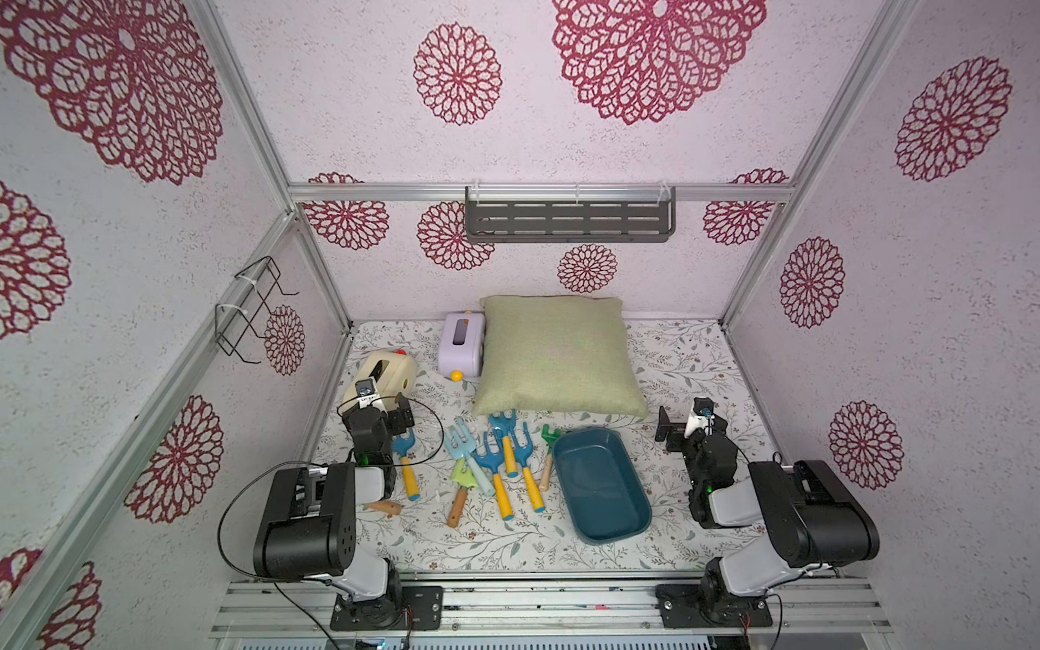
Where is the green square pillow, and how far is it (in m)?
(552, 353), 0.982 m
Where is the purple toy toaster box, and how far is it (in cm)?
(461, 355), 104.8 cm
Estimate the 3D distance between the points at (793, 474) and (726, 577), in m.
0.220
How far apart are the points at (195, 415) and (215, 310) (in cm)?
19.0
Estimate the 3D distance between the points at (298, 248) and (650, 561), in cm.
110.3
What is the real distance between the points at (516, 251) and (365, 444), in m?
0.651
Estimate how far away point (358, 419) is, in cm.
72.7
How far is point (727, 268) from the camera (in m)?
1.154
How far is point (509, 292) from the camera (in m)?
1.207
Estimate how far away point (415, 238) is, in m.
1.063
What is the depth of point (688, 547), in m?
0.833
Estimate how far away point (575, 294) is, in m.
1.224
